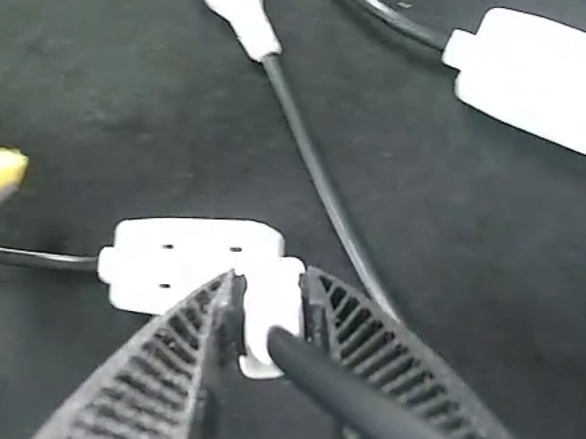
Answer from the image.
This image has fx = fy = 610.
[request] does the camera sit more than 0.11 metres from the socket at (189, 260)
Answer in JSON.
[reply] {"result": true}
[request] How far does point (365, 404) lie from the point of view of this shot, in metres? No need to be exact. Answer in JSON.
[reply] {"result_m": 0.09}
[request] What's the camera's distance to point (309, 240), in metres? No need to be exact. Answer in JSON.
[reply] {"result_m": 0.21}
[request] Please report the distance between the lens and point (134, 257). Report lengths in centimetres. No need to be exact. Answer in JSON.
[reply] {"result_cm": 20}
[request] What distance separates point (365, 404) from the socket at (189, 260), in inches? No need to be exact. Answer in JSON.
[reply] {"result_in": 4}
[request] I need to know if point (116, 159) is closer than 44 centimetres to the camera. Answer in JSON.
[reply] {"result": true}
